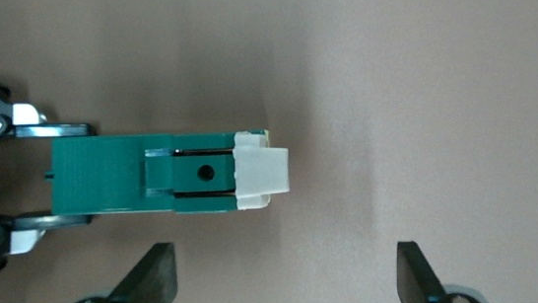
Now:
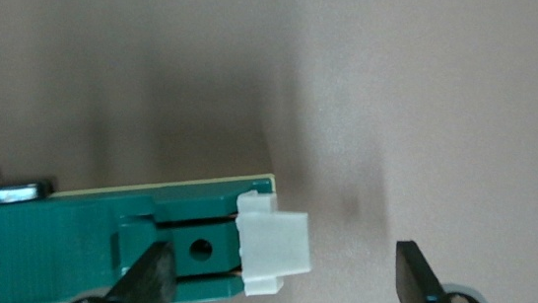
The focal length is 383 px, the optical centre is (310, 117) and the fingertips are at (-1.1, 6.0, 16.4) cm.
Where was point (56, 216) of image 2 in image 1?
[100, 147]
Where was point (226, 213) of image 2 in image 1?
[226, 146]
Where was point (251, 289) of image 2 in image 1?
[242, 204]
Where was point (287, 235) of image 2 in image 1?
[270, 163]
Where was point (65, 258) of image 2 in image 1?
[106, 178]
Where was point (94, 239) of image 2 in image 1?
[127, 165]
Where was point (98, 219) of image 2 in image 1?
[130, 150]
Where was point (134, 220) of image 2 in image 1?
[157, 151]
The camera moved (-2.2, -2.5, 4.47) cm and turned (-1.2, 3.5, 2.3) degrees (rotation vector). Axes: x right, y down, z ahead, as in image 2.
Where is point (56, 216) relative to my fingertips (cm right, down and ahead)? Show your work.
Same point in image 1: (100, 147)
Lens distortion: small
Without the rotation = (100, 147) rotated by (1.2, -3.5, -2.3) degrees = (70, 149)
Parallax in y = 149 - 216 = -67 px
Pixels from centre = 149 - 117 = 32 px
Depth = (focal length * move down - pixels from centre * move ahead) / parallax = (383 * (-2.5) - 32 * 4.47) / (-67) = (-957.5 - 143.04) / (-67) = -1100.54 / (-67) = 16.4 cm
Right of the camera = (x - centre x) * depth / focal length = (56 - 310) * 16.4 / 383 = -10.9 cm
Down from the camera = (y - centre y) * depth / focal length = (216 - 117) * 16.4 / 383 = 4.2 cm
Offset = (right, down, depth) - fingertips = (-10.9, 4.2, 16.4) - (-1.1, 6.0, 16.4) = (-9.8, -1.8, 0.0) cm
If I closed now, would that point be between the fingertips? no
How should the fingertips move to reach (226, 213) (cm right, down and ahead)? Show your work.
Same point in image 1: (226, 146)
Lens distortion: small
Without the rotation = (226, 146) rotated by (1.2, -3.5, -2.3) degrees = (202, 142)
Parallax in y = 142 - 213 = -71 px
Pixels from centre = 142 - 117 = 25 px
Depth = (focal length * move down - pixels from centre * move ahead) / parallax = (383 * (-2.5) - 25 * 4.47) / (-71) = (-957.5 - 111.75) / (-71) = -1069.25 / (-71) = 15.1 cm
Right of the camera = (x - centre x) * depth / focal length = (226 - 310) * 15.1 / 383 = -3.3 cm
Down from the camera = (y - centre y) * depth / focal length = (213 - 117) * 15.1 / 383 = 3.8 cm
Offset = (right, down, depth) - fingertips = (-3.3, 3.8, 15.1) - (-1.1, 6.0, 16.4) = (-2.2, -2.2, -1.3) cm
If I closed now, would that point be between the fingertips? no
